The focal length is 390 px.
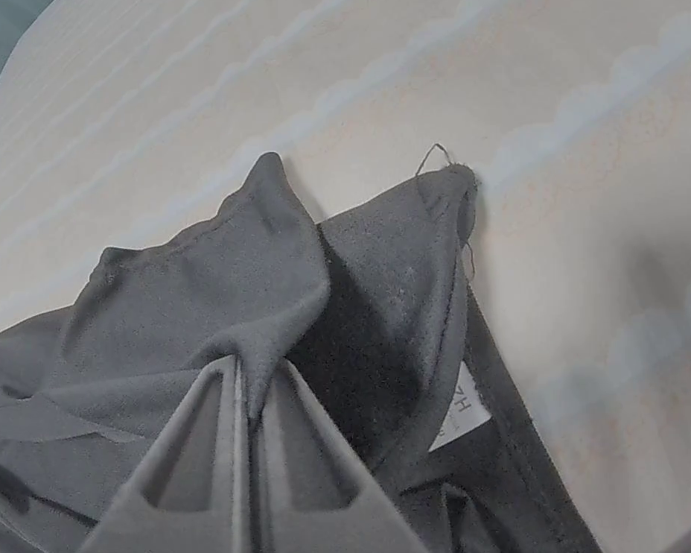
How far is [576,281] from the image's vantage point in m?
0.123

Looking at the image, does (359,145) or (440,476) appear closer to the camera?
(440,476)

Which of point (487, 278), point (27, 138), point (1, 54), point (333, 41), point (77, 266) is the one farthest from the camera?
point (1, 54)

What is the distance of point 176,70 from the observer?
25.6 cm

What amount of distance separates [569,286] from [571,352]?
20 millimetres

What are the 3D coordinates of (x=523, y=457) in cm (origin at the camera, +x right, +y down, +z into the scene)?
(5.2, 5.3, 11.2)

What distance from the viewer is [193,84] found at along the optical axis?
240 millimetres

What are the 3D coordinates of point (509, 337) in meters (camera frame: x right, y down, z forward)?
(0.053, 0.021, 0.128)

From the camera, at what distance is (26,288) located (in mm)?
260

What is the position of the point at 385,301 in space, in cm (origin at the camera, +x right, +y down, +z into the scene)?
(1.3, 0.8, 12.7)

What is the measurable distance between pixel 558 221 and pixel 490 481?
3.21 inches

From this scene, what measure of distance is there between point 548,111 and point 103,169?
0.300 m

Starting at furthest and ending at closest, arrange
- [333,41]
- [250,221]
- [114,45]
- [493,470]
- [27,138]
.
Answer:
1. [27,138]
2. [114,45]
3. [333,41]
4. [250,221]
5. [493,470]

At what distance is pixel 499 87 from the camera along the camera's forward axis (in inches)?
5.80

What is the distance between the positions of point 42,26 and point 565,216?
4.149 feet

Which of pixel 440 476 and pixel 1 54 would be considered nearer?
pixel 440 476

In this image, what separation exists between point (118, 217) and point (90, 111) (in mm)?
182

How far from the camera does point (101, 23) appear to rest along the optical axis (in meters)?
0.408

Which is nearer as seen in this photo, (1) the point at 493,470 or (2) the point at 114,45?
(1) the point at 493,470

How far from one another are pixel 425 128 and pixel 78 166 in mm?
300

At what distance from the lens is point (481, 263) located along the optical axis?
0.137 metres

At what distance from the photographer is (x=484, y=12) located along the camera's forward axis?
6.16 inches

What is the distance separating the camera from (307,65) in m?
0.195
